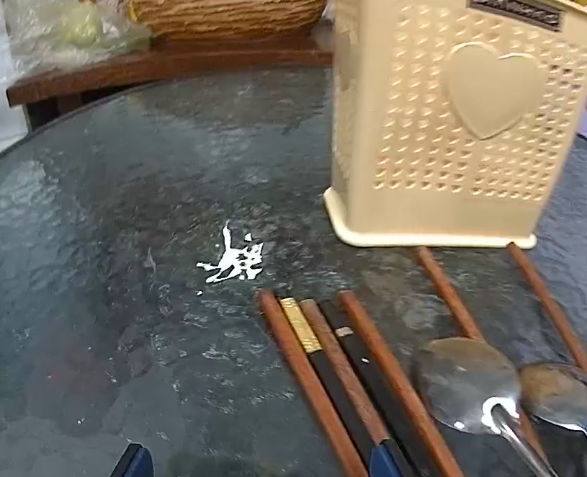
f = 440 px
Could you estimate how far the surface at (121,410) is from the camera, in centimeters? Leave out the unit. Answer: 15.4
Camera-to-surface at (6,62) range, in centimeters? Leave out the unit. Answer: 60.4
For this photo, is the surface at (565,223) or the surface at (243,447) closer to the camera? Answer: surface at (243,447)
